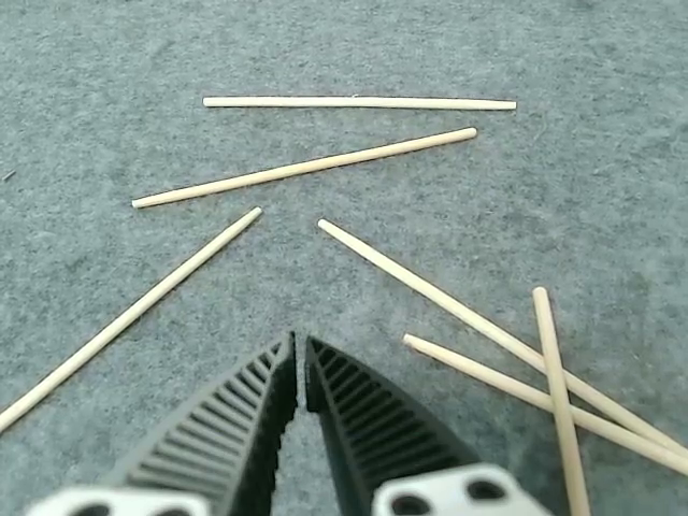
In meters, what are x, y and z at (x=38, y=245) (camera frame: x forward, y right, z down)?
(0.191, -0.115, -0.003)

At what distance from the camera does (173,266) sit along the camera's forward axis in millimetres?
185

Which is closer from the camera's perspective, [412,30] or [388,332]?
[388,332]

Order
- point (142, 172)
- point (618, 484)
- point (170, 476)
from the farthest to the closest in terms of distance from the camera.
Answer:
point (142, 172) > point (618, 484) > point (170, 476)

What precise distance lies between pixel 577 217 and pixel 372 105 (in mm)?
98

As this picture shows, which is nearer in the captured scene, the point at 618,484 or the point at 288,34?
the point at 618,484

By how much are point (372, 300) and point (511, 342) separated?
1.93 inches

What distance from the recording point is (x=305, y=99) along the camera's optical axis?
0.732 ft

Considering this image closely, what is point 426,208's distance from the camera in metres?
0.19

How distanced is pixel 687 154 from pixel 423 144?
0.365 feet

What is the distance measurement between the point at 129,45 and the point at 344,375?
22.1cm

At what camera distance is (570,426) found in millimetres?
151

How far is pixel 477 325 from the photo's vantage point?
0.556 ft

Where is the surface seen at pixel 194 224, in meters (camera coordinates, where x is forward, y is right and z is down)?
(0.193, -0.055, -0.012)

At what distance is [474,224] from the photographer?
19.0 cm

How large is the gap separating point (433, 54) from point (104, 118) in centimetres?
15.7

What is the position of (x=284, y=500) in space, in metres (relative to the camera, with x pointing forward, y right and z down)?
(0.147, -0.015, 0.074)

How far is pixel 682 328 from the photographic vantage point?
17.0 centimetres

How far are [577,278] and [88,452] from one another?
6.95 inches

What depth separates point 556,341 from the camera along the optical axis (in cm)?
16.7

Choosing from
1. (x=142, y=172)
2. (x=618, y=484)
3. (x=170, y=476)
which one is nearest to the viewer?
(x=170, y=476)

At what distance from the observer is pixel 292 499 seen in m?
0.15

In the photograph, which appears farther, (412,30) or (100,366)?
(412,30)
